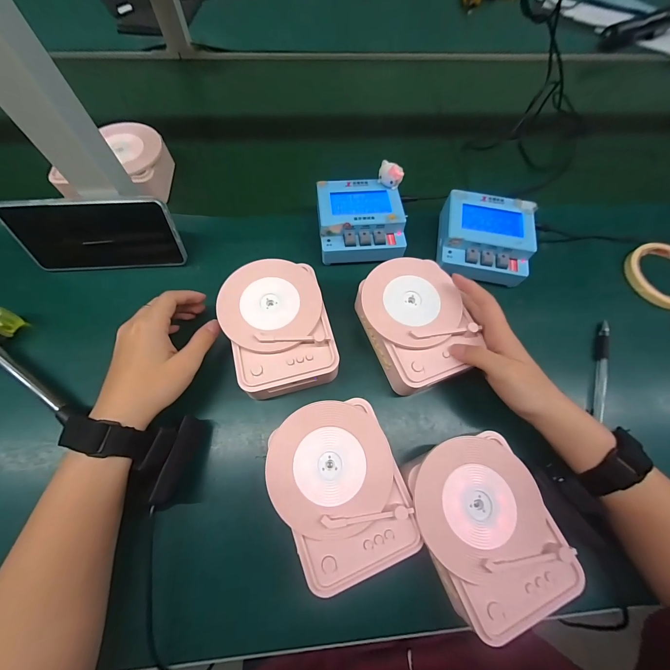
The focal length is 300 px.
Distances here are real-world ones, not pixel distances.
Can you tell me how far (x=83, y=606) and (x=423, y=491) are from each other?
271 mm

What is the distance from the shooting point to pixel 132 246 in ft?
1.582

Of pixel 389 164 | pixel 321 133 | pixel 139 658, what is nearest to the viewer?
pixel 139 658

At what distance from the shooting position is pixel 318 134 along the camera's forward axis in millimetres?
656

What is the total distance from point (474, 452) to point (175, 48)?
31.22 inches

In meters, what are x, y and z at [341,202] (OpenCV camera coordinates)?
(0.008, -0.162, 0.360)

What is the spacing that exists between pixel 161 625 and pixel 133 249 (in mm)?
488

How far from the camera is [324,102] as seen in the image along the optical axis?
0.614 m

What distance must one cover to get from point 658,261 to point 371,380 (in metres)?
0.443

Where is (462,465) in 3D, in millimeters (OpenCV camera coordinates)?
(106, 108, 246)

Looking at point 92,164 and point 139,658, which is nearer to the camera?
point 139,658

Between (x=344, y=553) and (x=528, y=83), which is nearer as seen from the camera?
(x=344, y=553)

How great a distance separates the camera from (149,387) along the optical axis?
0.244 m

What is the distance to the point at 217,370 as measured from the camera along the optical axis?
298 mm

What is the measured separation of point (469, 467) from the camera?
0.805ft

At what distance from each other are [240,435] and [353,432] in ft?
0.384

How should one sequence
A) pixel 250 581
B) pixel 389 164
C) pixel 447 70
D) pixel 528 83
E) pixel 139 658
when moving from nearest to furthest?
pixel 139 658 < pixel 250 581 < pixel 389 164 < pixel 528 83 < pixel 447 70

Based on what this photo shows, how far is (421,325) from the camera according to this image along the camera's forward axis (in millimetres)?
291

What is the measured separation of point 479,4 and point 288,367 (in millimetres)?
935

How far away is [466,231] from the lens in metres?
0.346

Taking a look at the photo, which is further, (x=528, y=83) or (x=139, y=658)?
(x=528, y=83)

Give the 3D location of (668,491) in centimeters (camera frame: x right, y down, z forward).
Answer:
(26.2, 12.3, 23.2)

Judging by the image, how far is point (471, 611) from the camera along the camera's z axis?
214 mm
